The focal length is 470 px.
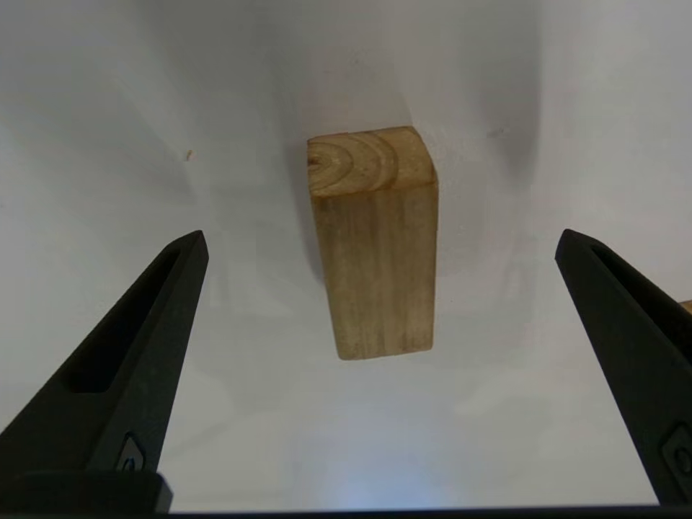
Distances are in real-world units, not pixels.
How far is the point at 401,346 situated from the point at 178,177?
0.261ft

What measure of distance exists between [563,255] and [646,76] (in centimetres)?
5.3

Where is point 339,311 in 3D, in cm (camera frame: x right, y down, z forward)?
(-0.2, 1.4, 12.6)

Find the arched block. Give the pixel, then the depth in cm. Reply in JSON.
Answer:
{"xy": [377, 244], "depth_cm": 11.3}

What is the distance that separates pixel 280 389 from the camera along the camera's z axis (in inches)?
7.88

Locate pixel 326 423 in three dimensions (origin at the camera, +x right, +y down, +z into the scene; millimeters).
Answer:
(-9, 78, 220)

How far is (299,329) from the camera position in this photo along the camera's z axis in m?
0.176

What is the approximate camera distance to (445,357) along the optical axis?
7.66 inches

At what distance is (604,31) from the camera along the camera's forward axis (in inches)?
4.48

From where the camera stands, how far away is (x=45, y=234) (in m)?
0.140

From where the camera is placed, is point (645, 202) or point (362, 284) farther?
point (645, 202)

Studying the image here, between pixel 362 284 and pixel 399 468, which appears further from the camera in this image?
pixel 399 468

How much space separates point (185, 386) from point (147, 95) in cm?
12.3

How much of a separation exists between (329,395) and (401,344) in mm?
82

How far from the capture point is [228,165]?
130 mm

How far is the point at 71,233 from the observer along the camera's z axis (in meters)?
0.141

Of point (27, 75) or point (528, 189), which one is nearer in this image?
point (27, 75)

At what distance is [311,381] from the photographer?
0.649 ft
